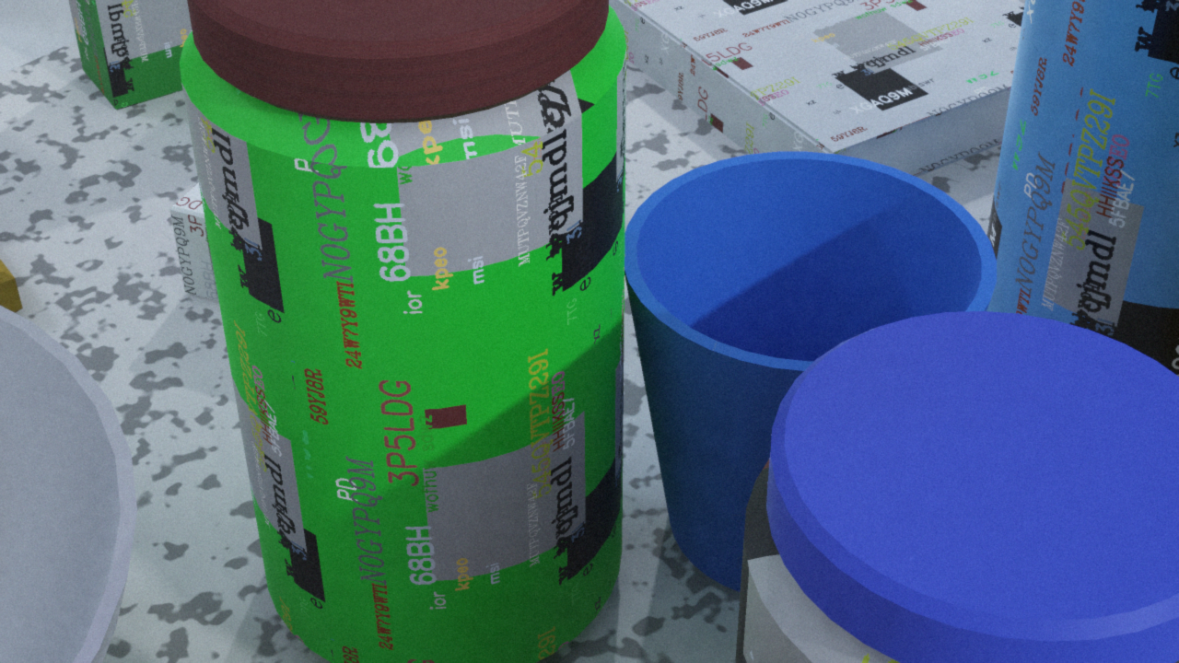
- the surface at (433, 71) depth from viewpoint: 28 cm
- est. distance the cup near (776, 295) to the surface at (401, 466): 12 cm
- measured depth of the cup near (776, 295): 41 cm
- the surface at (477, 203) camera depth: 29 cm
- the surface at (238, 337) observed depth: 33 cm
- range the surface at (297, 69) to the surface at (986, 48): 31 cm
